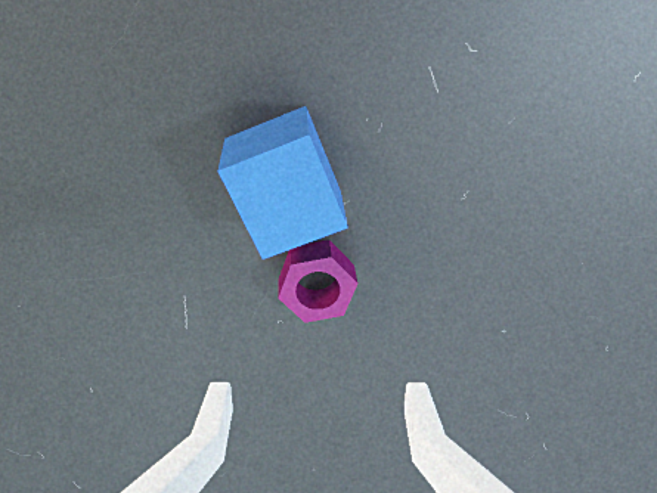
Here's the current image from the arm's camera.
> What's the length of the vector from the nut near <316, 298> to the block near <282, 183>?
about 78 mm
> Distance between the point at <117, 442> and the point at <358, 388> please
about 136 mm
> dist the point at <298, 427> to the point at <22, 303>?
about 157 mm
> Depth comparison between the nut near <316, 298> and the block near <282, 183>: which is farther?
the nut
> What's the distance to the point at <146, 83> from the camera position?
about 262 mm
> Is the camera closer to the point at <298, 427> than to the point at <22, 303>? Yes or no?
no
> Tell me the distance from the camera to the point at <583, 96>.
about 277 mm
